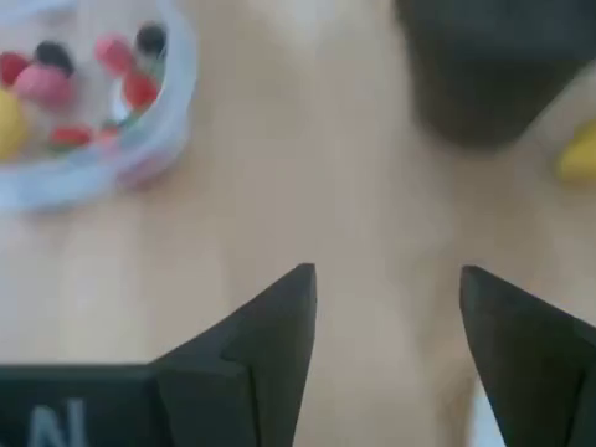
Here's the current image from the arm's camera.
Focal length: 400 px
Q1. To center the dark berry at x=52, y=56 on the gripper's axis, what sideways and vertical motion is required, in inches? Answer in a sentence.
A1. The in-plane displacement from the gripper axis to the dark berry at x=52, y=56 amounts to 9.1 inches to the left and 2.7 inches up.

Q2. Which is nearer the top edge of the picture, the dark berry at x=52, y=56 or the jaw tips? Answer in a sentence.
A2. The dark berry at x=52, y=56 is nearer the top of the picture than the jaw tips.

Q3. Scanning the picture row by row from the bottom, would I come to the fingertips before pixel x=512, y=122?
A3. Yes.

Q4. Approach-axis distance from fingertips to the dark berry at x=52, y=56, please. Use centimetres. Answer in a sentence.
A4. The remaining forward travel before the fingers are even with the dark berry at x=52, y=56 is 21.8 centimetres.

